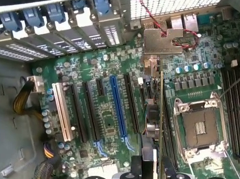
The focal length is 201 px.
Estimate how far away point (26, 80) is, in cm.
28.9
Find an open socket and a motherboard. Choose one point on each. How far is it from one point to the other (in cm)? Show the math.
Open socket: pixel (201, 128), depth ~ 30.3 cm
Motherboard: pixel (105, 120), depth ~ 30.2 cm
Difference across the image ~ 14.5 cm
Depth difference = 30.3 - 30.2 = 0.1 cm
Total distance = sqrt(difference across the image**2 + depth difference**2) = sqrt(14.5**2 + 0.1**2) = 14.5 cm
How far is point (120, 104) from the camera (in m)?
0.298
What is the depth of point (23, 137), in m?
0.258
